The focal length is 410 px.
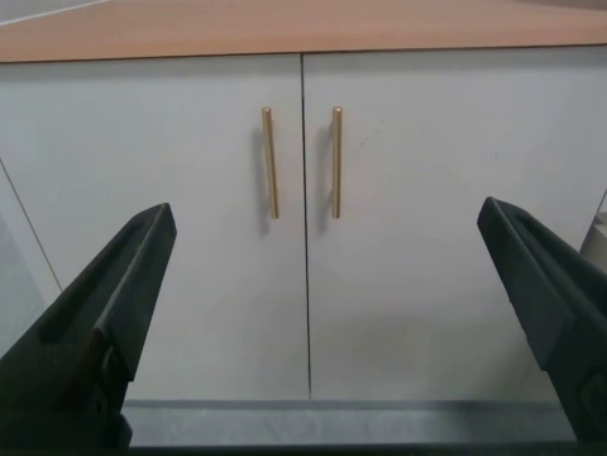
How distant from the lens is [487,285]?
64.8cm

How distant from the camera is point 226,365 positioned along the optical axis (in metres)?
0.764

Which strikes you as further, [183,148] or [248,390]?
[248,390]

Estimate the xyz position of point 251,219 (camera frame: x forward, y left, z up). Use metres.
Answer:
(0.580, 0.073, 0.012)

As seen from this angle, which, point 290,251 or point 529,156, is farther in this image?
point 290,251

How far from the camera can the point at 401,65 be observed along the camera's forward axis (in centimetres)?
45.9

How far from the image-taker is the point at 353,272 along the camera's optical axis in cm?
63.4

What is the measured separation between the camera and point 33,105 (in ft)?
1.604

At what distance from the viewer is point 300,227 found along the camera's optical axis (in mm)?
587

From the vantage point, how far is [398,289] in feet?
2.140

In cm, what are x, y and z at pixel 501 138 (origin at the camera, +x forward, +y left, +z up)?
(50.9, -24.5, 11.0)

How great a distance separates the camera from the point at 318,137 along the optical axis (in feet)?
1.670

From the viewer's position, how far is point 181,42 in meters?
0.444

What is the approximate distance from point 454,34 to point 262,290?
436 mm

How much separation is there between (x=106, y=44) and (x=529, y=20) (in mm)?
483

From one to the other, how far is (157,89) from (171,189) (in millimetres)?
133

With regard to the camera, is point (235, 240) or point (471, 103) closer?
point (471, 103)

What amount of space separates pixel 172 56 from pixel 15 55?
175 millimetres

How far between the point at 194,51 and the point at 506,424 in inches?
36.39

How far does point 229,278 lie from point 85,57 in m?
0.349

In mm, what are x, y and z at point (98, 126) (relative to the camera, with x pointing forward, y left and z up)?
(503, 252, 125)
